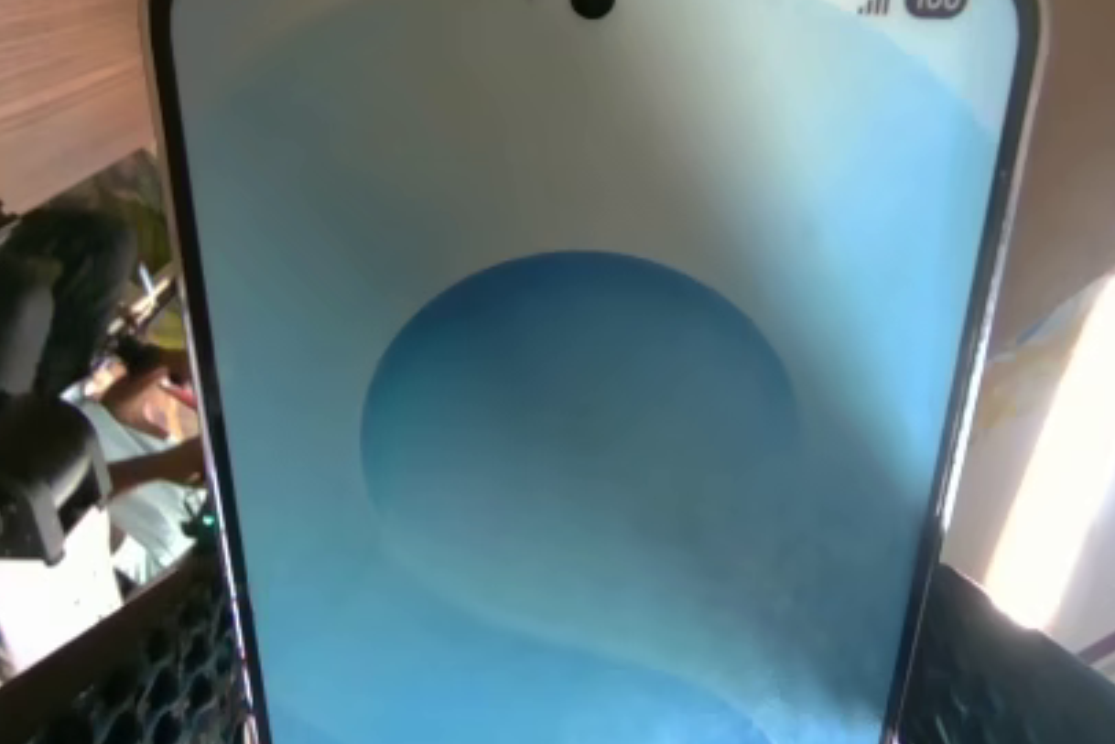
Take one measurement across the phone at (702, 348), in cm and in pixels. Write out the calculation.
True size ≈ 6.7 cm
Edges: (193, 348), (981, 348)
Size in pixels = 981 - 193 = 788 px
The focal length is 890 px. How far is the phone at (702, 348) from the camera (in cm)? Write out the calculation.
Depth = focal length × true size / size in pixels = 890 × 6.7 / 788 = 7.6 cm
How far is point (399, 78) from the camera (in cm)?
6.8
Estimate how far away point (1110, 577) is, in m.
2.765
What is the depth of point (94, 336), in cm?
170.1
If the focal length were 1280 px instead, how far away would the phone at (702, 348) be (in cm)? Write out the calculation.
Depth = focal length × true size / size in pixels = 1280 × 6.7 / 788 = 10.9 cm
